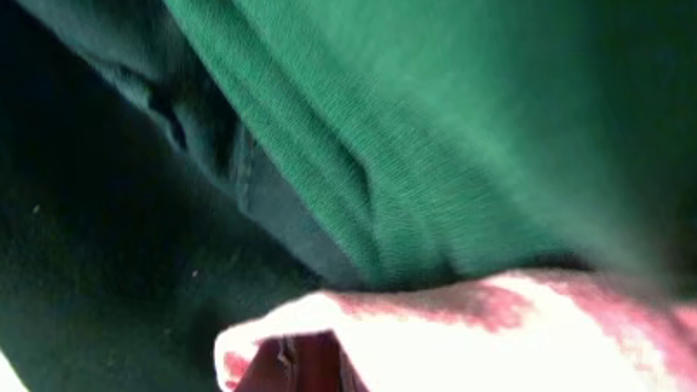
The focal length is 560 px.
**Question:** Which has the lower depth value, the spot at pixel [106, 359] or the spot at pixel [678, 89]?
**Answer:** The spot at pixel [678, 89].

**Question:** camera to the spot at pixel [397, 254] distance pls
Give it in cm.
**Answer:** Approximately 8.7 centimeters.

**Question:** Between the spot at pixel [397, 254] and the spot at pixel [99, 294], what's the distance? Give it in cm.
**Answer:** Approximately 5.1 centimeters.

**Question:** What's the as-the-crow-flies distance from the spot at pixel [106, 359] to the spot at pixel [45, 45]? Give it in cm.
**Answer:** Approximately 5.6 centimeters.

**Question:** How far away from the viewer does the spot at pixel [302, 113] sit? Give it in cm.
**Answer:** Approximately 8.3 centimeters.

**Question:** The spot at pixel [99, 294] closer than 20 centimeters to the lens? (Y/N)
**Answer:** Y.

